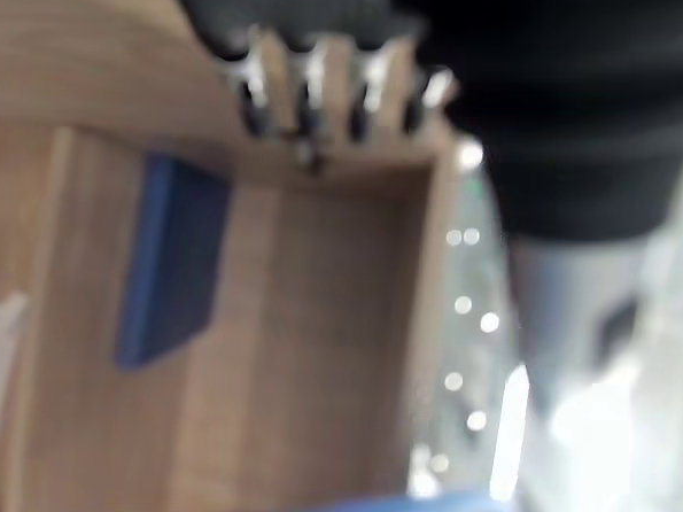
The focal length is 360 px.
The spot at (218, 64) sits 10 cm from the camera.
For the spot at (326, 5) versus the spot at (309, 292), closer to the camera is the spot at (326, 5).
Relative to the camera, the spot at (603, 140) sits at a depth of 9 cm.
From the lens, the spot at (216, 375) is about 55 cm away.
